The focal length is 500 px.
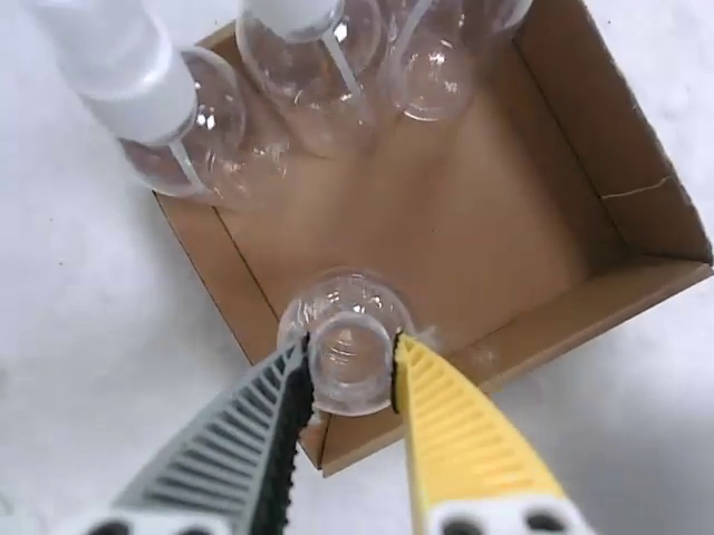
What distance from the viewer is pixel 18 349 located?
23.1 cm

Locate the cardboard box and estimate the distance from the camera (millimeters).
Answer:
[469, 233], 226 millimeters

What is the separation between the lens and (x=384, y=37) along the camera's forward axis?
0.15 metres

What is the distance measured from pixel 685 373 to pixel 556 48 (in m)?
0.15

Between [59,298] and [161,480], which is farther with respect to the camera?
[59,298]

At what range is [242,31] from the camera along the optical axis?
0.14 m

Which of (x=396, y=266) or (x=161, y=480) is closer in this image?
(x=161, y=480)

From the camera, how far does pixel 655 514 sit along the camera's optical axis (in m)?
0.23

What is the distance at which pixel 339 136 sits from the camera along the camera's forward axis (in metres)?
0.20

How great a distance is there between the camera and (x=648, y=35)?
226mm

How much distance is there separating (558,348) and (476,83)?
11.8 cm

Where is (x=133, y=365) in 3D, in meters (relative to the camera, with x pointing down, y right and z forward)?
(0.044, -0.102, 0.230)

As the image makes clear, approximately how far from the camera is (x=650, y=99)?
0.741 ft

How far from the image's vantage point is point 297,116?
6.69 inches

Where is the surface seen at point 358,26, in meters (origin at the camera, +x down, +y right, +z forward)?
(-0.067, 0.000, 0.140)

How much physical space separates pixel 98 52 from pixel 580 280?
0.663 ft

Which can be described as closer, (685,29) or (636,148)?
(636,148)

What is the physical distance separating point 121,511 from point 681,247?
0.20 metres
